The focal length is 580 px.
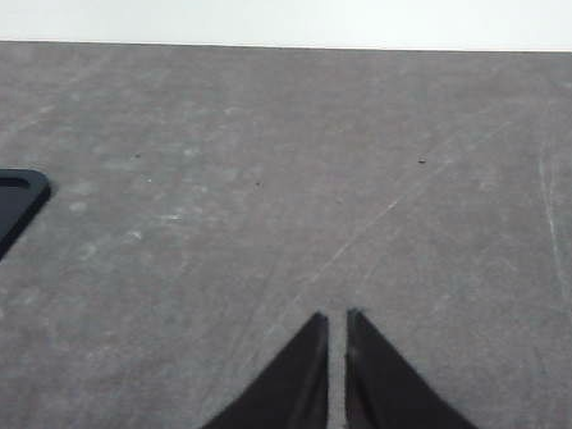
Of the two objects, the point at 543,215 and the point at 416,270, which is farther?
the point at 543,215

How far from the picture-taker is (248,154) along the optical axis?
1.548 ft

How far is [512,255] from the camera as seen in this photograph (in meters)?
0.351

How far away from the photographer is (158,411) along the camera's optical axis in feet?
0.874

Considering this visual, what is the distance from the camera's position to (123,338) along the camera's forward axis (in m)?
0.305

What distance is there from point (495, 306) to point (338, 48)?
46.9cm

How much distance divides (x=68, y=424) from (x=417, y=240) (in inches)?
8.60

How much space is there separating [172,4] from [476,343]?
55.9 centimetres

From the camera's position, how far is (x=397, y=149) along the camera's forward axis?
47.4 cm

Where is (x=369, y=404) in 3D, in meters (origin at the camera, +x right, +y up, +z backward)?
(0.012, -0.028, -0.086)

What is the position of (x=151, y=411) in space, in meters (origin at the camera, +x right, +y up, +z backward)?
(-0.059, -0.087, -0.267)

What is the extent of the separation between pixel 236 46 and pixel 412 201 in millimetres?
389

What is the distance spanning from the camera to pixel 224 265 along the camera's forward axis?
351mm

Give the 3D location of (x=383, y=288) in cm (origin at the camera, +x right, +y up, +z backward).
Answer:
(5.6, -4.3, -33.0)

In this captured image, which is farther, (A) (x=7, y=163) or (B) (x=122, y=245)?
(A) (x=7, y=163)

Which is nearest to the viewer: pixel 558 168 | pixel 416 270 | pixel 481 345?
pixel 481 345

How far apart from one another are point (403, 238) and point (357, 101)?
23.0 cm

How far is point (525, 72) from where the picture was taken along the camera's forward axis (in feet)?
2.052

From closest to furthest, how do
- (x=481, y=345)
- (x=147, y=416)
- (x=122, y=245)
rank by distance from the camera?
(x=147, y=416)
(x=481, y=345)
(x=122, y=245)

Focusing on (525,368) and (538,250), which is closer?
(525,368)

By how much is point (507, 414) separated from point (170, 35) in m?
0.599

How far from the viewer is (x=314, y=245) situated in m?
0.366

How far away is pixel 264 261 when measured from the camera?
35.4cm
